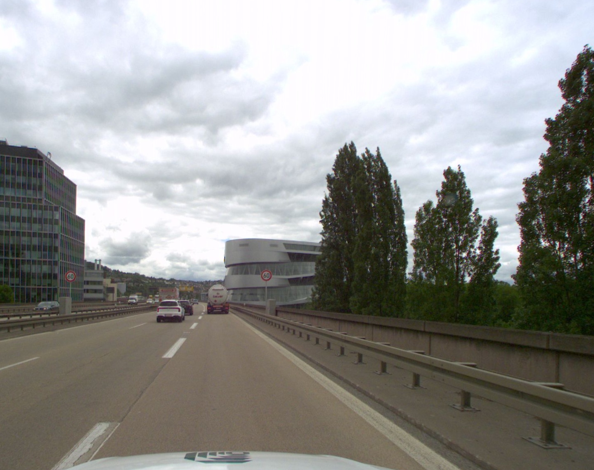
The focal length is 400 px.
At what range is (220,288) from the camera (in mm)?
44034

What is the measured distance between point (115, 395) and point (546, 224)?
19921mm

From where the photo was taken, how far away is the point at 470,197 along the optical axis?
29.5 m

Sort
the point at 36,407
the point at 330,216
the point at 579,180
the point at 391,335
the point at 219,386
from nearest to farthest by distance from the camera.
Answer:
the point at 36,407 → the point at 219,386 → the point at 391,335 → the point at 579,180 → the point at 330,216

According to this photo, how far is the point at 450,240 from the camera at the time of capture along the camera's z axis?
29186 millimetres

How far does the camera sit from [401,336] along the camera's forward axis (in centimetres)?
985

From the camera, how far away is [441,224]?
101ft

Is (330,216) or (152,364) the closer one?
(152,364)

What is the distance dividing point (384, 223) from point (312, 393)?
33.4m

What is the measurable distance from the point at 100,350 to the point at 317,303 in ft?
127

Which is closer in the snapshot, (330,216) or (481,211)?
(481,211)

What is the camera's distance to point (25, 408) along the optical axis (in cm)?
482

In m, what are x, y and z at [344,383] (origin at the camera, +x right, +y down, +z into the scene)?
(0.84, 2.71, 7.41)

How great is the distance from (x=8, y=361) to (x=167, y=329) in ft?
40.5

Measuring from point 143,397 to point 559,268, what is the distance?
2062 centimetres

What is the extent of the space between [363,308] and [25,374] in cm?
3325

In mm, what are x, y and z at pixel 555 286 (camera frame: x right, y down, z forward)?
(10180, 2289, 18827)

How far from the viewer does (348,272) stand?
47136 millimetres

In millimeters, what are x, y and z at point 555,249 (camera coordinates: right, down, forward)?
(11200, 912, 21049)

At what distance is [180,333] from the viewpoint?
1851 centimetres

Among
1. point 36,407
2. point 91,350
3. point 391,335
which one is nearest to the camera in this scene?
point 36,407

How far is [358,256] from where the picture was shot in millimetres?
40733

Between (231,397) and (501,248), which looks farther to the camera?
(501,248)
